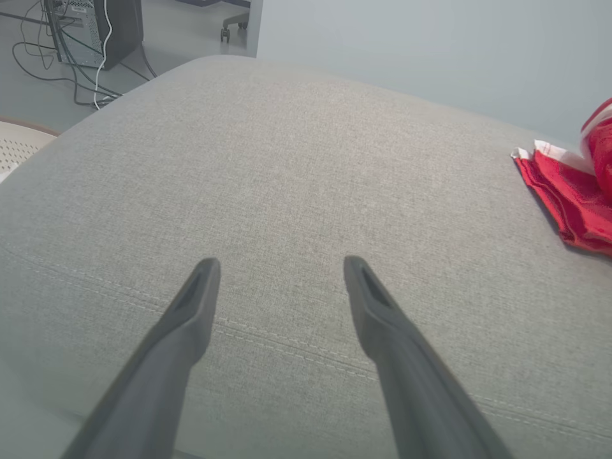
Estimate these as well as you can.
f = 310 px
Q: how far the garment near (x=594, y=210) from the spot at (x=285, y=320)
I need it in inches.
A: ~10.8 inches.
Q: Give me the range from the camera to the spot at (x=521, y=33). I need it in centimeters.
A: ~64.9 centimeters.
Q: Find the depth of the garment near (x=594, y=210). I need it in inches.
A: ~10.6 inches.
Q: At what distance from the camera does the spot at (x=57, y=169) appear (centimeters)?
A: ~23.5 centimeters.
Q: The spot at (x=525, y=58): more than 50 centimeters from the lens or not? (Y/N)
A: Y.
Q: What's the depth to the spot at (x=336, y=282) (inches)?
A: ~8.4 inches.
